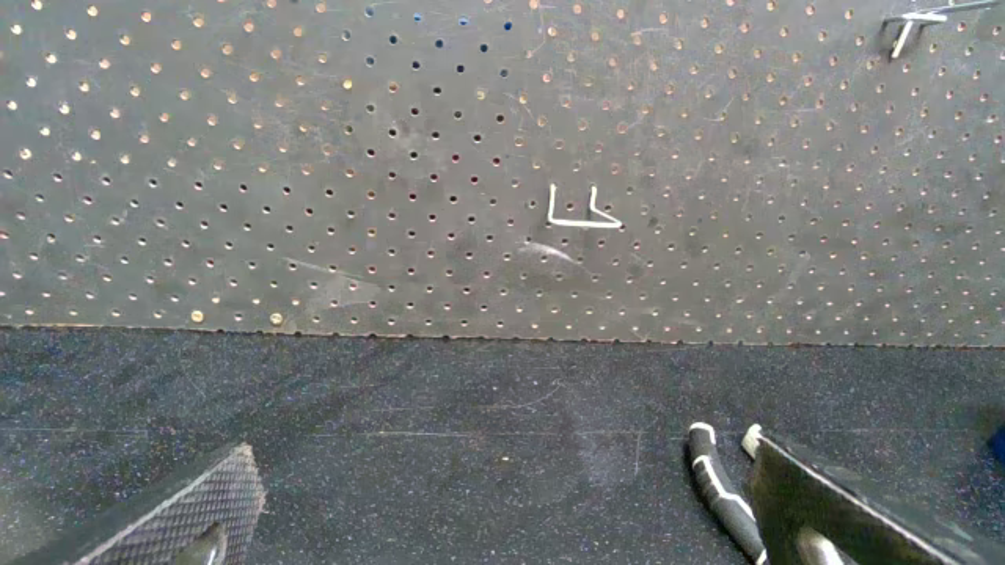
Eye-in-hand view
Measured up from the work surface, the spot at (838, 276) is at 6 cm.
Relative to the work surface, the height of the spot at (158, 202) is 9 cm.
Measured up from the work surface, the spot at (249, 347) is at 0 cm.
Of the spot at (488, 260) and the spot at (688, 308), the spot at (688, 308) is lower.
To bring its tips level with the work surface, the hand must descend 15 cm.
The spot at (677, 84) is 18 cm above the work surface.
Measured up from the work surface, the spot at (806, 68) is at 20 cm.
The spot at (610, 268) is 6 cm above the work surface.
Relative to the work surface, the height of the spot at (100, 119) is 14 cm.
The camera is 23 cm above the work surface.
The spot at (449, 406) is 0 cm above the work surface.
